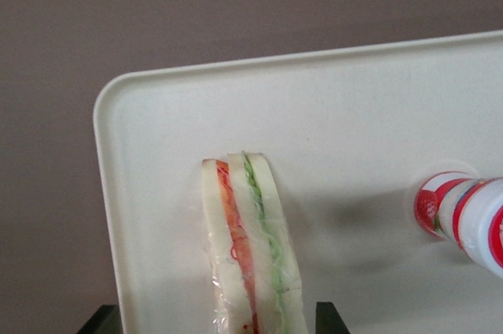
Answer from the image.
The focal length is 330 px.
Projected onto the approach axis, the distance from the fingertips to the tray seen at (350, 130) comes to 90 millimeters.
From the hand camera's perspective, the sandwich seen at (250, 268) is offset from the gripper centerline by 3 millimeters up.
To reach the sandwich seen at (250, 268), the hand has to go right.
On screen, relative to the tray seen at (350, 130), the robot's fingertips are lower.
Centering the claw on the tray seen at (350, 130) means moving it 92 millimeters to the right and 79 millimeters up.
